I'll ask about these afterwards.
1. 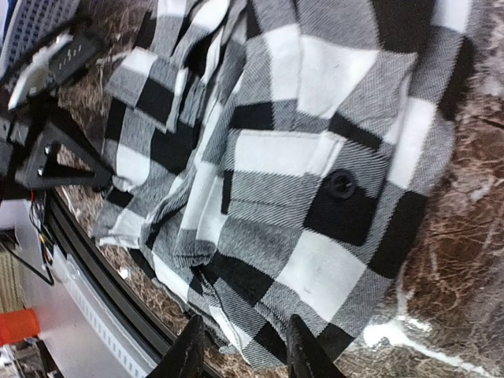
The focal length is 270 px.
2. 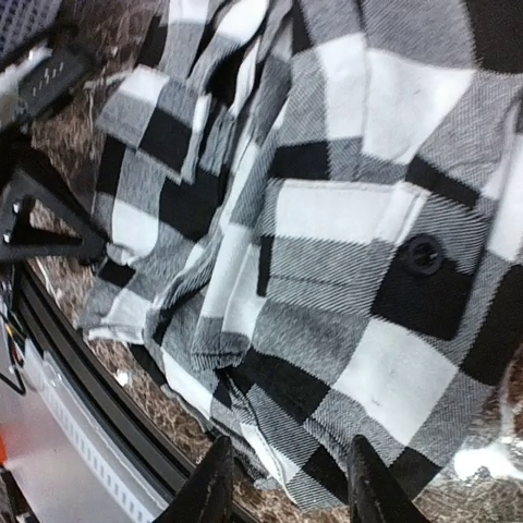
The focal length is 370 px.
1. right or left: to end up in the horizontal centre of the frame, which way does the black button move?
left
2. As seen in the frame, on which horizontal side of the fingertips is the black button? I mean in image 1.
right
